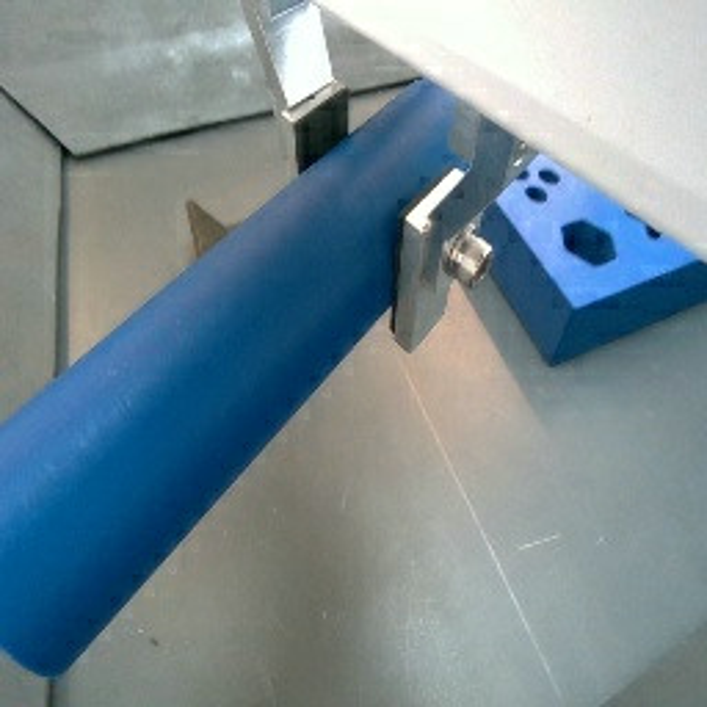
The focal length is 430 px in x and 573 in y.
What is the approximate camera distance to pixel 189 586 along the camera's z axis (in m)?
0.253

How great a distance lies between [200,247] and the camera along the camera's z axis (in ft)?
1.141

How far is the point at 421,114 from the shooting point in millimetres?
131

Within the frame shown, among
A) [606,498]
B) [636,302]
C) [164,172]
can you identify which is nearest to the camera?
[606,498]

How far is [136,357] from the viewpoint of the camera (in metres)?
0.093

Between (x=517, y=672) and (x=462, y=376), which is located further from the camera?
(x=462, y=376)

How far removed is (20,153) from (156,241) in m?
0.161

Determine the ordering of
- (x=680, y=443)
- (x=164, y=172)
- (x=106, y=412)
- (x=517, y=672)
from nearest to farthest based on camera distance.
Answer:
(x=106, y=412) → (x=517, y=672) → (x=680, y=443) → (x=164, y=172)

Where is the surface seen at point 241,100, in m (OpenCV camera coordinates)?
(-0.124, -0.226, 0.510)

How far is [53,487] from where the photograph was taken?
8.2cm

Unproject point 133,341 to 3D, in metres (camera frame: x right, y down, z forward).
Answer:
(-0.047, -0.002, 0.096)

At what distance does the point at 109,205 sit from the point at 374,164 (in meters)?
0.409

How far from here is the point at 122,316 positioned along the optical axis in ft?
1.183

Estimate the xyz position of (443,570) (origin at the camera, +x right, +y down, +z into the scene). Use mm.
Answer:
(59, 98, 259)

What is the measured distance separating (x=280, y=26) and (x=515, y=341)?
0.287m

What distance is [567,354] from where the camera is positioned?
0.333 meters

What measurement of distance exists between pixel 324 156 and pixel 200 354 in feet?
0.213

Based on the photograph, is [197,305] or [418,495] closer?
[197,305]

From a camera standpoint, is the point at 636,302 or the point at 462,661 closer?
the point at 462,661

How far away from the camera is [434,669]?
0.762ft

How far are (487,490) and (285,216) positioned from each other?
226 mm

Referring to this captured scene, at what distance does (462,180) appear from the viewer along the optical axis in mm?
106

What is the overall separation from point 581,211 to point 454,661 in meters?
0.280
